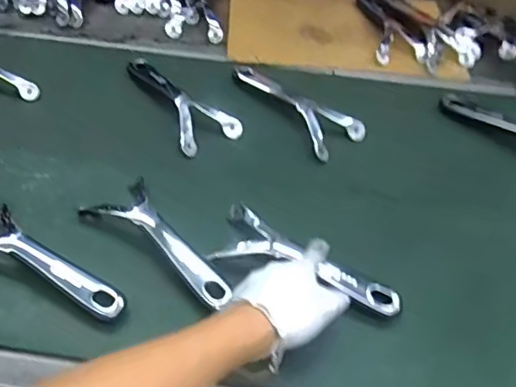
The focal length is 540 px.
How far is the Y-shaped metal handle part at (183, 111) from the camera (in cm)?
72.5
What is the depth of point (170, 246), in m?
0.545
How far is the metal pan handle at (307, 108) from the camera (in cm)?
72.6
